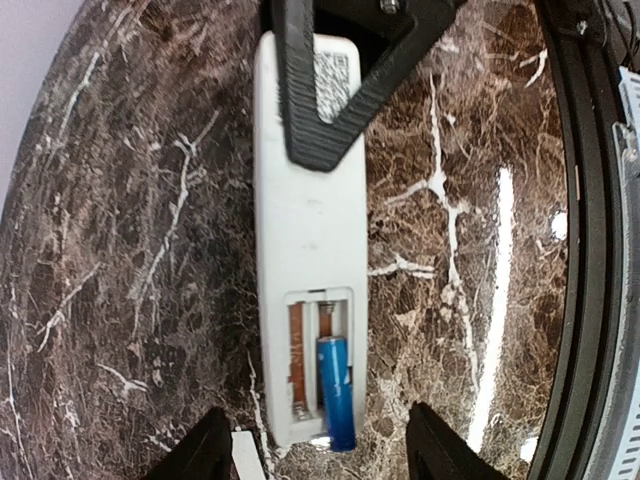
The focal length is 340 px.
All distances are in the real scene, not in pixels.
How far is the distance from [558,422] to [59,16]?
90.4 centimetres

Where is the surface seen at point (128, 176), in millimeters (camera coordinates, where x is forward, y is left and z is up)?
(316, 189, 67)

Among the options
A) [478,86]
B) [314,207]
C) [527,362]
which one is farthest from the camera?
[478,86]

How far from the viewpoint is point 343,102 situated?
4.18 inches

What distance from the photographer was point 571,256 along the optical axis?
0.213 meters

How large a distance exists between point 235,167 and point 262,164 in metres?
0.195

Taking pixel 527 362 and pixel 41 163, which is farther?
pixel 41 163

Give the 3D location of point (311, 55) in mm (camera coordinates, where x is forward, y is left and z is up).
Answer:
(95, 0, 57)

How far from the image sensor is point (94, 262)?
311 millimetres

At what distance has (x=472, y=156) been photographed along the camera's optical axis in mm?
243

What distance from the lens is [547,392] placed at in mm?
202

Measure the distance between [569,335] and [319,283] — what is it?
0.736 ft

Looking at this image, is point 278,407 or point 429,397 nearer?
point 278,407

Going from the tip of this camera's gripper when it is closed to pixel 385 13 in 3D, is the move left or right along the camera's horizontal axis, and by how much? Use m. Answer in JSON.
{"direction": "right", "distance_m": 0.023}

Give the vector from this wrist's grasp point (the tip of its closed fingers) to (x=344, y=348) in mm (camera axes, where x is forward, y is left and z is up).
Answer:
(21, -9, 17)

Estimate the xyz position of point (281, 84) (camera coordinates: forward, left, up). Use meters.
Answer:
(0.099, 0.009, 0.049)

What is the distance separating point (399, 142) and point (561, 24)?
0.754 feet

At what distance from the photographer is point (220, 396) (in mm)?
259

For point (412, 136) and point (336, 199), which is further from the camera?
point (412, 136)

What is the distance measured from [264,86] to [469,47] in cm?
25.5

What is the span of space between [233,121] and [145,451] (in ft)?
1.085

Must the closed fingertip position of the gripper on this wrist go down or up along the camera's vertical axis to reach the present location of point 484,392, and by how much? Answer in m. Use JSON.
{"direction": "down", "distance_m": 0.057}

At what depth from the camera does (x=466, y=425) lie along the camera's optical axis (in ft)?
0.700

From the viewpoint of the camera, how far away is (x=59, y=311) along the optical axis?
0.316 metres

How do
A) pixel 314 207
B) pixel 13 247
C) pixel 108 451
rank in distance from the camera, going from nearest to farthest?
pixel 314 207 → pixel 108 451 → pixel 13 247

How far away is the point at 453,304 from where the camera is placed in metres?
0.231

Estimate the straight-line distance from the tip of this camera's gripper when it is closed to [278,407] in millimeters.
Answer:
22
